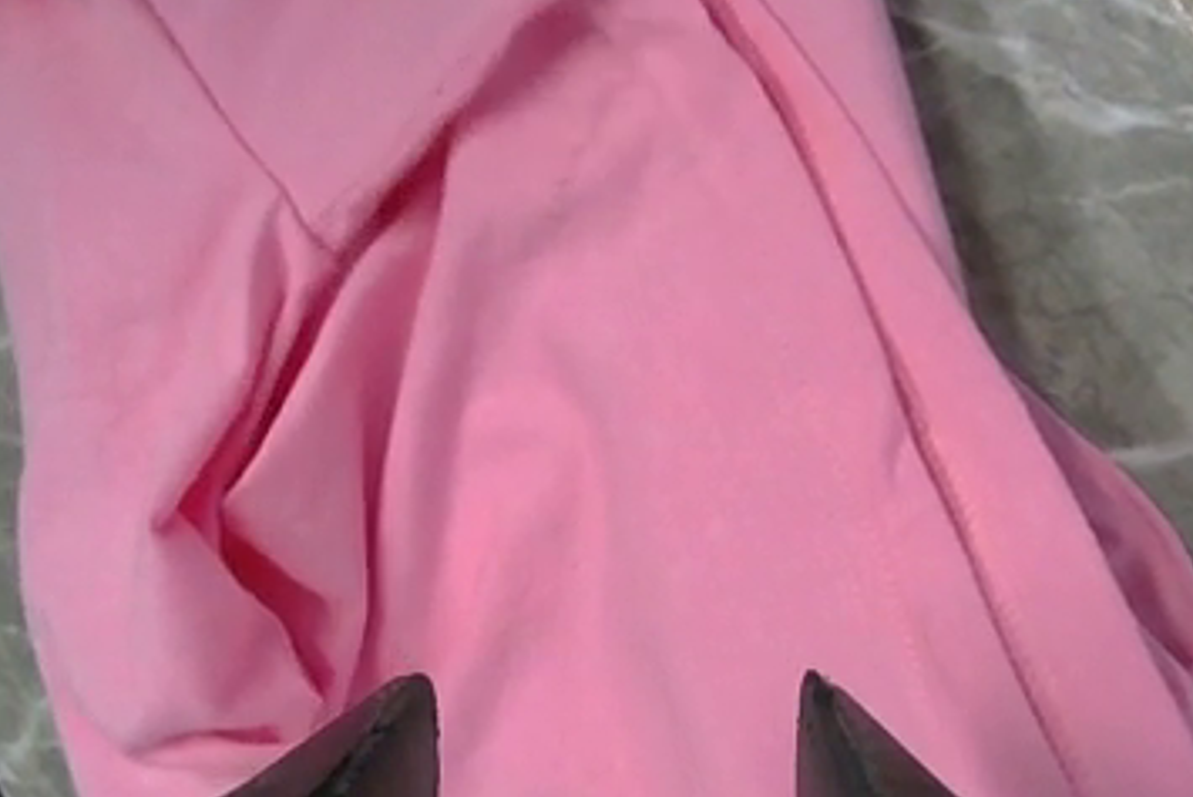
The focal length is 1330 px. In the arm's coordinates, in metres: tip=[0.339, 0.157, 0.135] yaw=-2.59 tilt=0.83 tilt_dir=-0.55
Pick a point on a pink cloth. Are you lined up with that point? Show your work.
Pink cloth: pixel (566, 422)
Spot straight below the gripper: (859, 584)
Gap right in the picture ≈ -0.065 m
Gap up in the picture ≈ 0.025 m
Picture right, in the arm's axes = (cos(yaw), sin(yaw)) = (cos(-2.59), sin(-2.59)) = (-0.852, -0.524)
Picture up, in the arm's axes = (-sin(yaw), cos(yaw)) = (0.524, -0.852)
Move = gap right × picture right + gap up × picture up = -0.065 × (-0.852, -0.524) + 0.025 × (0.524, -0.852) = (0.068, 0.013) m
Goal = tip + move = (0.339, 0.157) + (0.068, 0.013) = (0.407, 0.170) m
Length of the move = √(0.068² + 0.013²) = 0.069 m
Lined up (within 0.02 m)? 0.069 ≥ 0.02, so no
